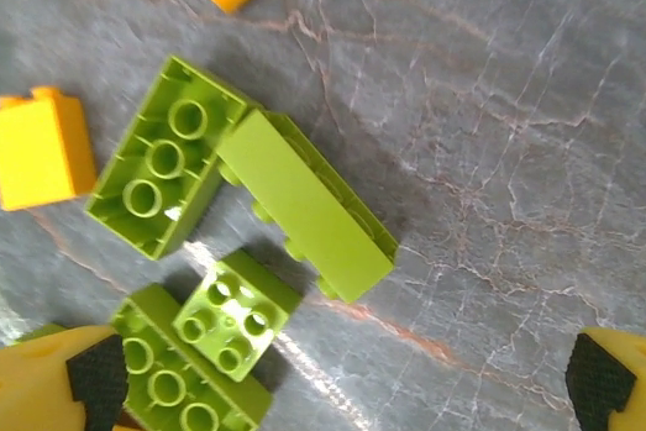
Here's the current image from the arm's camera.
The sideways direction that takes the gripper toward the longer green brick located at column 157, row 187 is left.
Side of the gripper the green lego located at column 231, row 319 is on (as seen in the image): left
The answer for where the longer green brick located at column 157, row 187 is vertically in the image relative to the green lego located at column 231, row 319 is up.
